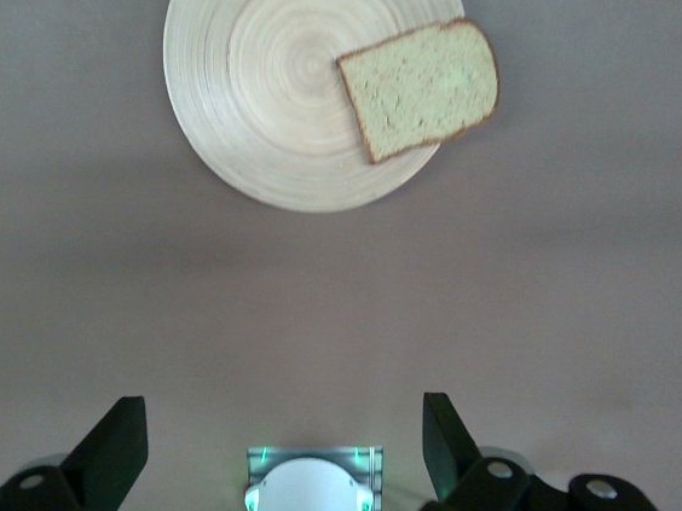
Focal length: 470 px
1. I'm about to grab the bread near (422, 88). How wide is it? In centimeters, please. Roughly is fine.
14 centimeters
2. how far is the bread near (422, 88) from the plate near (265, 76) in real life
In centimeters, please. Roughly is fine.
17 centimeters
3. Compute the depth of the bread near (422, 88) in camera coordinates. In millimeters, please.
455 millimeters
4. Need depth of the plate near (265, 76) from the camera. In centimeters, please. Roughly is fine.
50 centimeters
